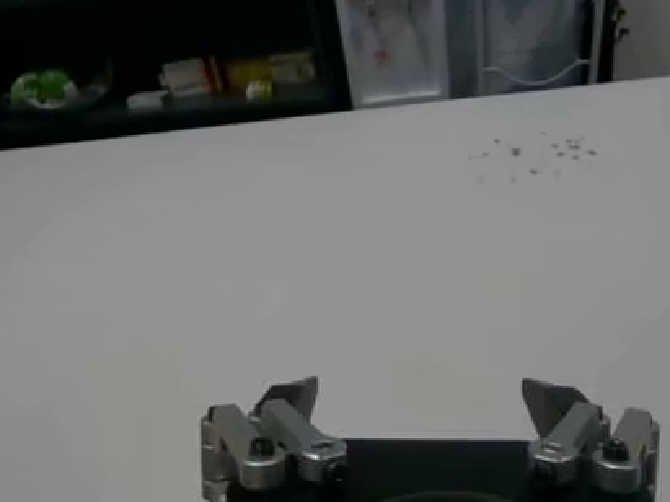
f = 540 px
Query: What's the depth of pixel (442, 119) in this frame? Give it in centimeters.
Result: About 58.9 centimeters.
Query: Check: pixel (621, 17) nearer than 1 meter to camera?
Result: No.
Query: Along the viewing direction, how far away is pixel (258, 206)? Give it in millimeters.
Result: About 503 millimeters.
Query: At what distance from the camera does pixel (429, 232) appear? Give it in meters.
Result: About 0.420 meters.
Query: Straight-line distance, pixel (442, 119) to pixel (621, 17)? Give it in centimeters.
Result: About 153.7 centimeters.
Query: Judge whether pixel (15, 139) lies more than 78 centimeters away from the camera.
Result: Yes.
